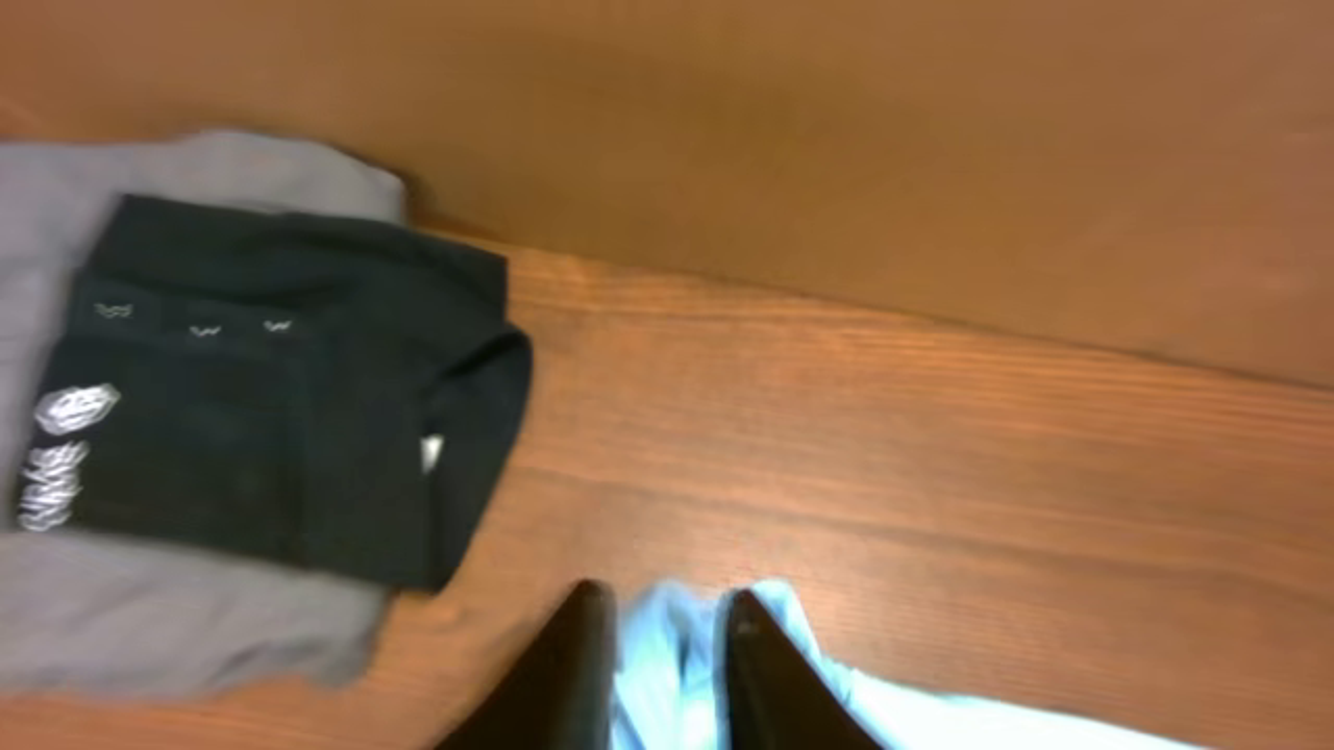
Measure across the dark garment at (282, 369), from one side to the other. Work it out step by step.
Physical span ≈ 17.7 cm
Edge pixels: (254, 555), (307, 215)
Span in pixels = √((307 − 254)² + (555 − 215)²) = 344 px
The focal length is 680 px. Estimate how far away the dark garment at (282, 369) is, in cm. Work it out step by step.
Depth = focal length × physical span / span in pixels = 680 × 17.7 / 344 = 35.0 cm
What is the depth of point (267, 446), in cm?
33.2
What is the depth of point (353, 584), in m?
0.351
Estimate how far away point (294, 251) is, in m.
0.358
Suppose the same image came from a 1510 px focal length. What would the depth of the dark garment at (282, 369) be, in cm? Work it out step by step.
Depth = focal length × physical span / span in pixels = 1510 × 17.7 / 344 = 77.7 cm
